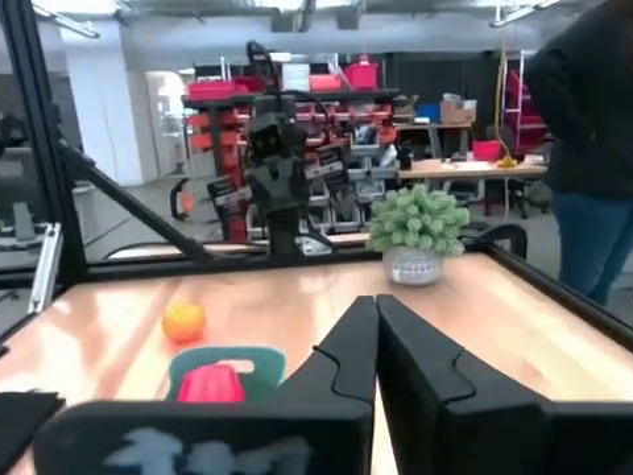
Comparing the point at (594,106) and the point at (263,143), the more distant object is the point at (594,106).
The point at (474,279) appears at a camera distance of 64.9 cm.
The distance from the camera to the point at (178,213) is 367.7 cm.
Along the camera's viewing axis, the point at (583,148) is 116.3 cm out.
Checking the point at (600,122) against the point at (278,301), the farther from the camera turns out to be the point at (600,122).
